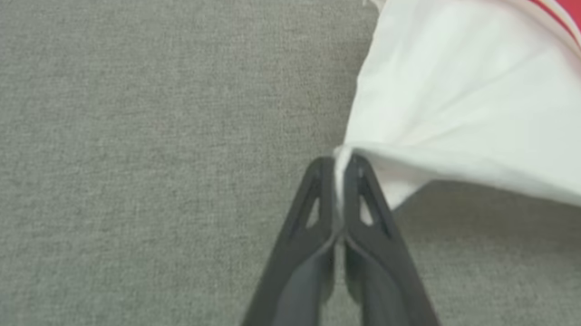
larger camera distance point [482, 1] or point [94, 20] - Point [94, 20]
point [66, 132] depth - 0.176 metres
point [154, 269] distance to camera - 0.144 metres
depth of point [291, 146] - 0.168 metres
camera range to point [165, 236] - 0.150 metres
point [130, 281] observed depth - 0.142 metres
